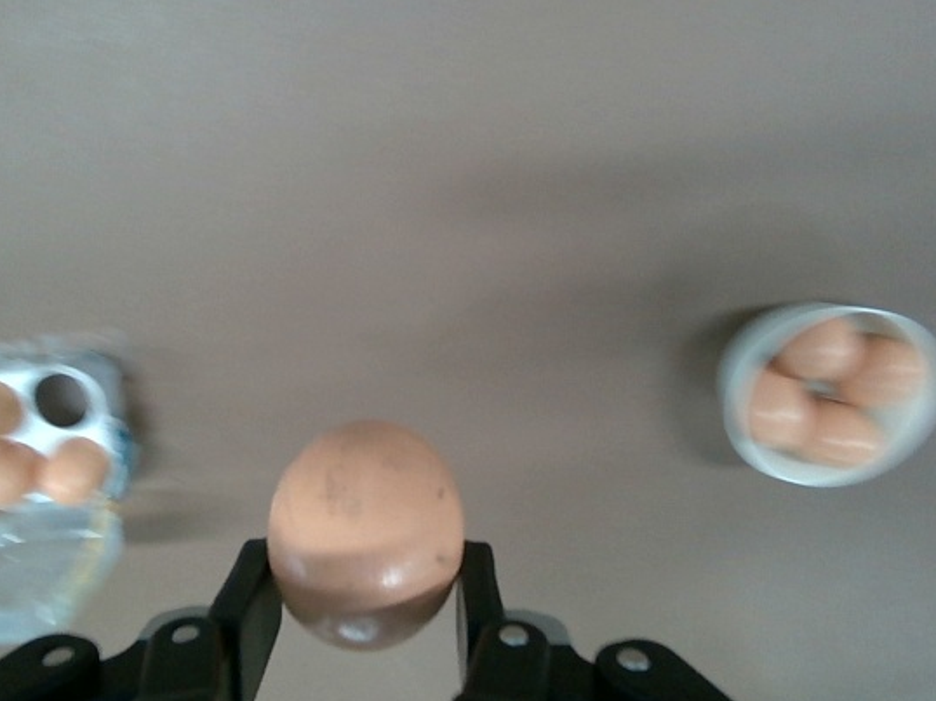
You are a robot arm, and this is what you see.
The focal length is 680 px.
<question>Depth check: which is nearer the camera, the egg at pixel 366,533 or the white bowl at pixel 759,432?</question>
<answer>The egg</answer>
